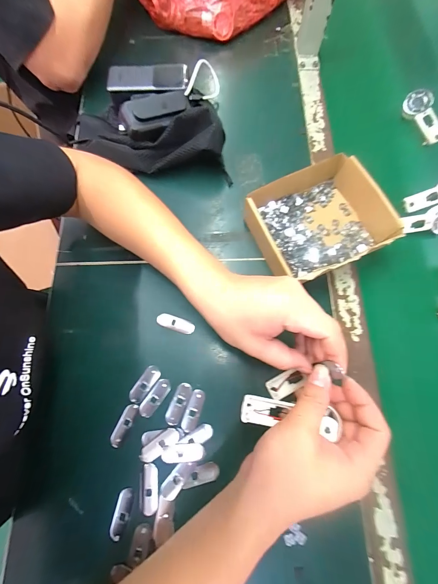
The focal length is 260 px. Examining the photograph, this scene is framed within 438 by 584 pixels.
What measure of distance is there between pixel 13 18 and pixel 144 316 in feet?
1.430

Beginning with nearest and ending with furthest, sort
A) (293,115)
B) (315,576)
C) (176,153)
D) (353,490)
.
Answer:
(353,490) < (315,576) < (176,153) < (293,115)

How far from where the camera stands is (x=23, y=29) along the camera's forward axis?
1.162 feet

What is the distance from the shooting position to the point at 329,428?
0.771 feet

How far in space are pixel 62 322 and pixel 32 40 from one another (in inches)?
15.77

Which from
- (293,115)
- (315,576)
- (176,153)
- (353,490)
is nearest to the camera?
(353,490)

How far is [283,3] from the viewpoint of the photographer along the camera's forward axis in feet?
1.708

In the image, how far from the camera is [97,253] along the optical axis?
1.273 ft

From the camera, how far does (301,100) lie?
0.474 metres

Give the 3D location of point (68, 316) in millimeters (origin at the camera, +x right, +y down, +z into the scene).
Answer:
(-209, 35, 360)

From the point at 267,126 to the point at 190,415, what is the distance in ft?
1.719

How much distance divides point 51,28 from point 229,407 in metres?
0.573

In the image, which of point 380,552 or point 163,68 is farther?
point 163,68

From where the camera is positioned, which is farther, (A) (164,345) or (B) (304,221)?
(B) (304,221)

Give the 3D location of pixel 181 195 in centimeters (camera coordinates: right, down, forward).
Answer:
(-6.0, -15.6, 41.7)

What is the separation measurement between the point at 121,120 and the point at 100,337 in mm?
319

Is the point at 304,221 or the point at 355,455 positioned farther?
the point at 304,221

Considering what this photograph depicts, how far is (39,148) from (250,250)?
0.280 metres

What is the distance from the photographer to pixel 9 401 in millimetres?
251

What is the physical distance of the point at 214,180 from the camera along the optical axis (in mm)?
420

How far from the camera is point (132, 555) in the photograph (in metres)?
0.283

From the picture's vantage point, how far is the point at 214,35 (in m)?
0.488

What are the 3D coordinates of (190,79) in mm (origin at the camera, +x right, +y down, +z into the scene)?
(-46, -345, 419)
